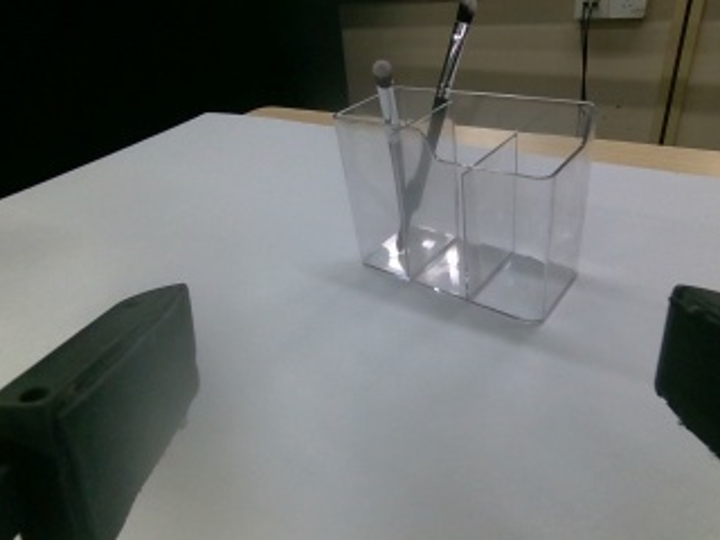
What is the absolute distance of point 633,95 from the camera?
1307 millimetres

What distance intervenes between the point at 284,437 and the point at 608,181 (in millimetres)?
306

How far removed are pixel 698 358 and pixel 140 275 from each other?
1.158 feet

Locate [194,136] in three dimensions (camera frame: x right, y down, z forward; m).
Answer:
(-0.205, -0.167, 0.616)

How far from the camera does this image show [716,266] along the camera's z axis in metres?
0.27

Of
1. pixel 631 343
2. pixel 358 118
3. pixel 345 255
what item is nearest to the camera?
pixel 631 343

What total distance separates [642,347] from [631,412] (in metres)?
0.04

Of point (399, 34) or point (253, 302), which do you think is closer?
point (253, 302)

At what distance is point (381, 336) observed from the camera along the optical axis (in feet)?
0.88

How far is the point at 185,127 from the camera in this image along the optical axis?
2.145 feet

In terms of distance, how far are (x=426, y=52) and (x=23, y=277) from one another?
4.778 ft

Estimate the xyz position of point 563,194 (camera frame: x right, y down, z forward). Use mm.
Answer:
(93, -35, 219)

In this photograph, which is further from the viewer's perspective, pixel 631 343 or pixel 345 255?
pixel 345 255

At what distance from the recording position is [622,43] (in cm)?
125.1

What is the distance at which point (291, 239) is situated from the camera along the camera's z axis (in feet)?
1.21

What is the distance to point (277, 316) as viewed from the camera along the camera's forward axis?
29.6 centimetres

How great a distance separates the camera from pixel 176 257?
0.37 m

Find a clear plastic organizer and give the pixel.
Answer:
(469, 203)
